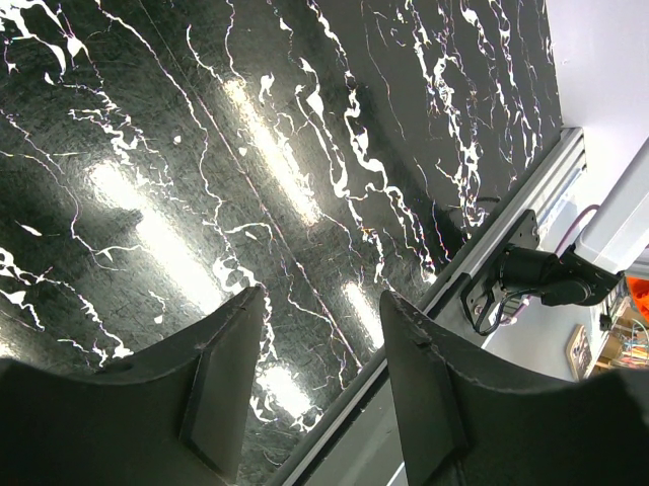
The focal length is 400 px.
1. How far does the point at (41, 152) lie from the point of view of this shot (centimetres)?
22 cm
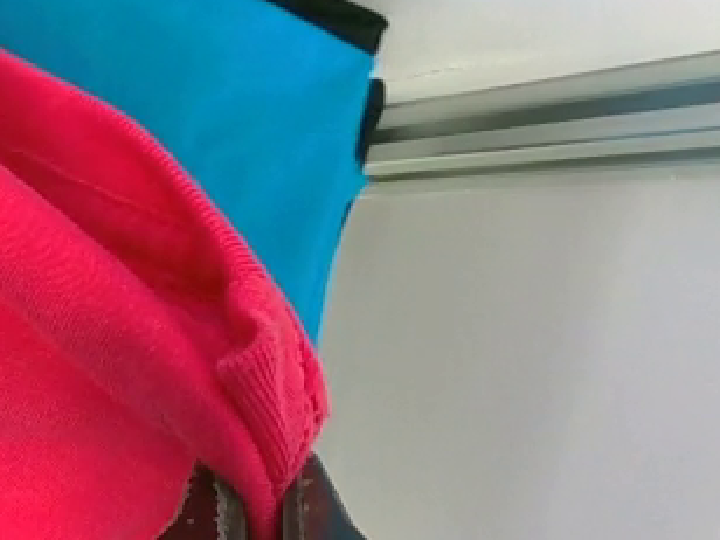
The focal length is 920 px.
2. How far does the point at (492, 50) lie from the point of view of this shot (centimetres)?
36 cm
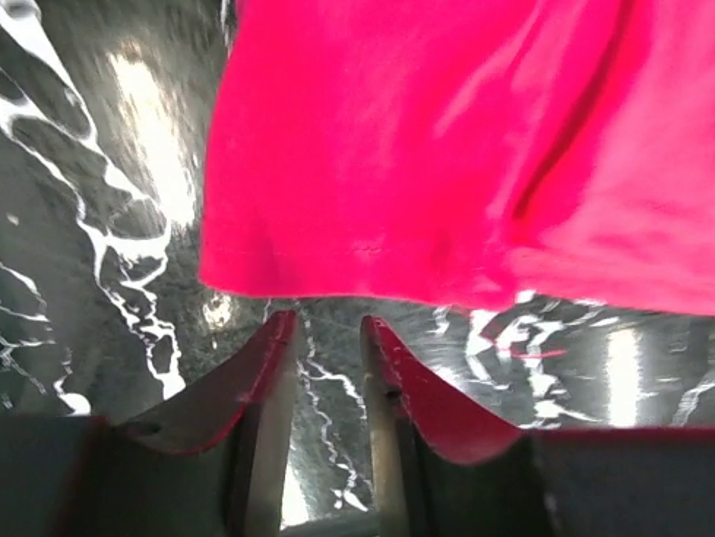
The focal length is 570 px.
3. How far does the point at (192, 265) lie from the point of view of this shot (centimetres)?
17 cm
